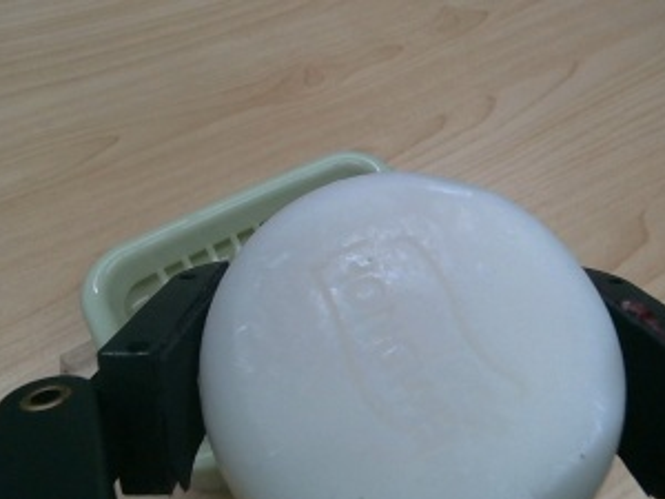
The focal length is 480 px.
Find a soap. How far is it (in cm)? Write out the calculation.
Location: (413, 355)
Opposite edges: (202, 352), (619, 352)
Size in the image = 619 − 202 = 417 px
Real size ≈ 6.1 cm
Depth = focal length × real size ÷ size in the image = 480 × 6.1 ÷ 417 = 7.0 cm
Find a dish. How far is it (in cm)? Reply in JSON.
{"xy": [209, 238], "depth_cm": 17.8}
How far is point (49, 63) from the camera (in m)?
0.250
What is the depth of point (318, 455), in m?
0.062
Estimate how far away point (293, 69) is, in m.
0.261
